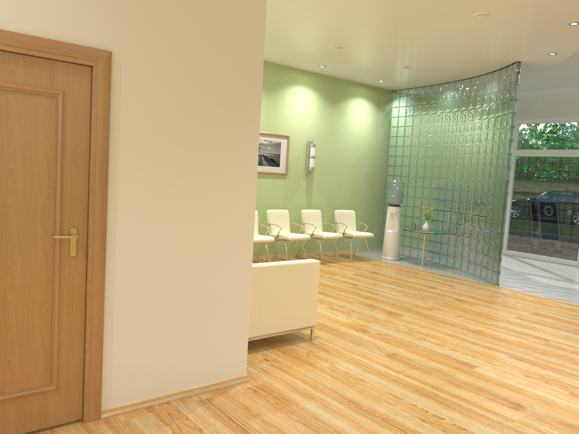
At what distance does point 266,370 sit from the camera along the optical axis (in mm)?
3824

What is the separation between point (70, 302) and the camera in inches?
110

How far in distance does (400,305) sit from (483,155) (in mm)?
3544

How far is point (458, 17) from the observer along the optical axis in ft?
18.3

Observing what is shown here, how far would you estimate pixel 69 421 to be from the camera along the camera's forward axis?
9.40 feet

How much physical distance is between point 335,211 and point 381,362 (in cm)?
546

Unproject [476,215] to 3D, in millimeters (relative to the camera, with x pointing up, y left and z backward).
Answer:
(33, -3129, -8397)

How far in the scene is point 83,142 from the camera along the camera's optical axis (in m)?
2.75

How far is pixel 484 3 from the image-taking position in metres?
5.10

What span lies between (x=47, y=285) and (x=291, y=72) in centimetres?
677

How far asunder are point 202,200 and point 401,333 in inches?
107

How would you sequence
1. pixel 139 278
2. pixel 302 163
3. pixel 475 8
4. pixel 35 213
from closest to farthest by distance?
pixel 35 213
pixel 139 278
pixel 475 8
pixel 302 163

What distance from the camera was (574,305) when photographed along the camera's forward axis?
6655mm

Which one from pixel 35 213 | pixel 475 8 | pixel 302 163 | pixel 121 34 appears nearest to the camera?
pixel 35 213

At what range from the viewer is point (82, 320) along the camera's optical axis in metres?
2.85

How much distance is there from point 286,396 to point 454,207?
6.47 m

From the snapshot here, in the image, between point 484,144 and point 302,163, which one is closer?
point 484,144

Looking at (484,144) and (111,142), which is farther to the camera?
(484,144)

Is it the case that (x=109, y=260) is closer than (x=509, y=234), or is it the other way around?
(x=109, y=260)

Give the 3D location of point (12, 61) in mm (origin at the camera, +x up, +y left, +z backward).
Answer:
(776, 1382, -2499)

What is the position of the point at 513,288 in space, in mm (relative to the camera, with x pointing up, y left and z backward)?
(-1074, -3357, -7528)

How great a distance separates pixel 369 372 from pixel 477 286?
4195mm

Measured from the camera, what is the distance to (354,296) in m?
6.41
